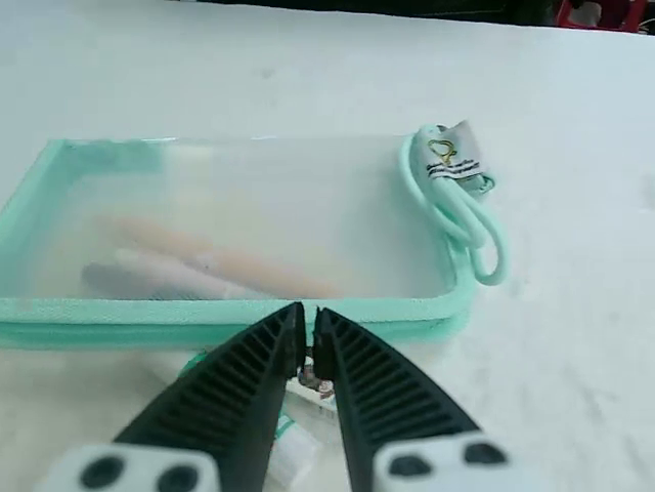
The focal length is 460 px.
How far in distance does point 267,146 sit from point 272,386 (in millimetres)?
207

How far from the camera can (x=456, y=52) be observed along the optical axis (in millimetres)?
360

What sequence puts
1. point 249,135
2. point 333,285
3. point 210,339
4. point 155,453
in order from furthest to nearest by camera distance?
point 249,135, point 333,285, point 210,339, point 155,453

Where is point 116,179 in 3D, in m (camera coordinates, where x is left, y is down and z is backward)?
(0.127, -0.038, -0.267)

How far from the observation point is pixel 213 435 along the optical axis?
8.5cm

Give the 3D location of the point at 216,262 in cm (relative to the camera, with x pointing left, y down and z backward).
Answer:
(6.1, 0.8, -23.3)

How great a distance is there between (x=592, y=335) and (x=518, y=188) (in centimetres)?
9.6

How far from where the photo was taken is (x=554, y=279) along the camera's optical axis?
23.5 centimetres

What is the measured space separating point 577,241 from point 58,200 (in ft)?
0.916

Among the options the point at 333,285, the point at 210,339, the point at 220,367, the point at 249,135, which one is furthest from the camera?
the point at 249,135

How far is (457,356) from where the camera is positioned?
209 millimetres

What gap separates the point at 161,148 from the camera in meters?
0.283

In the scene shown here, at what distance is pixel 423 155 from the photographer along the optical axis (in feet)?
0.722

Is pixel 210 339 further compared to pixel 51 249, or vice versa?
pixel 51 249

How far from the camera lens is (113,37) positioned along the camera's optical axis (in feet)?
1.184

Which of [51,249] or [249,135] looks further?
[249,135]

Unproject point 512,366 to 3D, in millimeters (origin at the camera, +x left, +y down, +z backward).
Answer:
(-78, 53, -206)

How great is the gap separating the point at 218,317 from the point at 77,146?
0.463 feet

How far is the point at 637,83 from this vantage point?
13.54 inches

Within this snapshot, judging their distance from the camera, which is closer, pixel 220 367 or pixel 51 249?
pixel 220 367

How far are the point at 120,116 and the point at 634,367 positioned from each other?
323 mm

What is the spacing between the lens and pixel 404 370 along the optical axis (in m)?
0.105

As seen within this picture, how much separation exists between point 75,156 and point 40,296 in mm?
78
